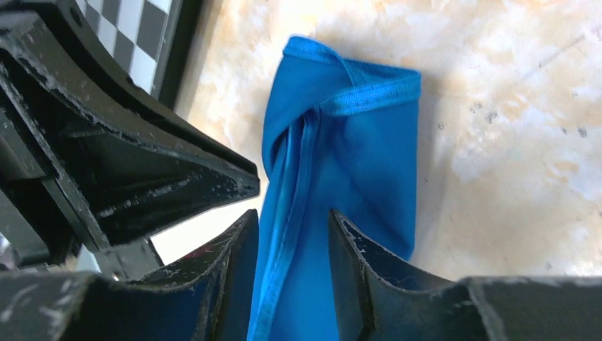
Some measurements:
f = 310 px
<question>From this vantage point, how far off is the spot at [539, 190] (m)?</question>
<answer>approx. 0.115 m</answer>
<question>closest to cam between the spot at [290, 266] and the spot at [420, 82]?</question>
<answer>the spot at [420, 82]</answer>
<question>Identify whichever of the spot at [545, 270] and the spot at [89, 249] lies farther from the camera.</question>
<answer>the spot at [89, 249]</answer>
<question>Please tell me the depth of the spot at [211, 15] as seen from the camera. Report lengths in m.</question>
<answer>approx. 0.217 m</answer>
<question>The spot at [420, 82] is how far from the spot at [545, 270] (m)?</question>
<answer>approx. 0.087 m</answer>
